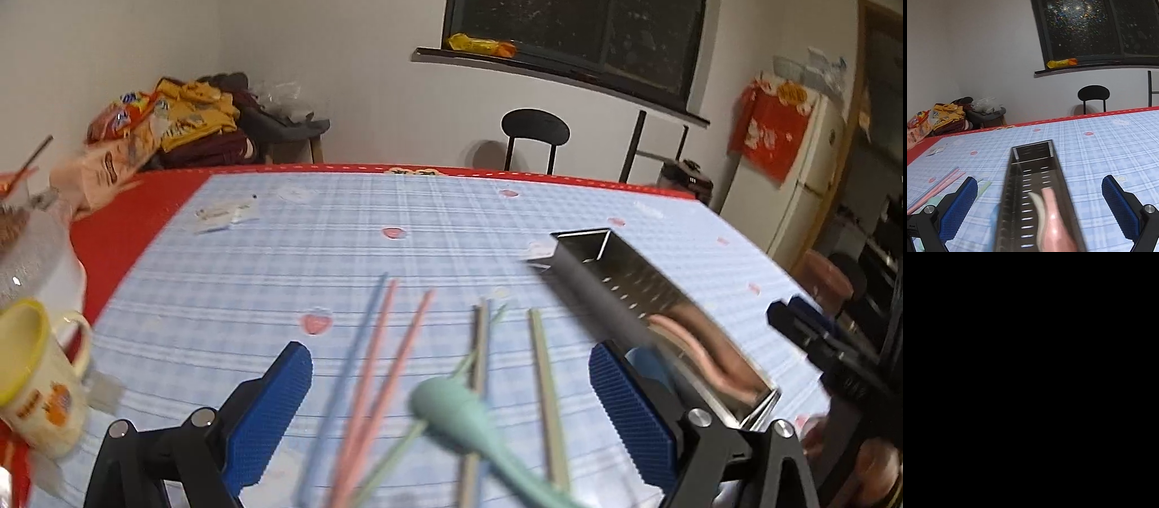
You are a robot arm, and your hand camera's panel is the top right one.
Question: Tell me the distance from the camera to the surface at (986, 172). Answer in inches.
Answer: 13.3 inches.

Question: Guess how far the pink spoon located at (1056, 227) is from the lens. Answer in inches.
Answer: 6.0 inches.

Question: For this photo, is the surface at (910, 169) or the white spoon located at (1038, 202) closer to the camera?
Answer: The white spoon located at (1038, 202).

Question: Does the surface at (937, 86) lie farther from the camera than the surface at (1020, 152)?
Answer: Yes.

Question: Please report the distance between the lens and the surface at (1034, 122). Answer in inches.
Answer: 23.8 inches.

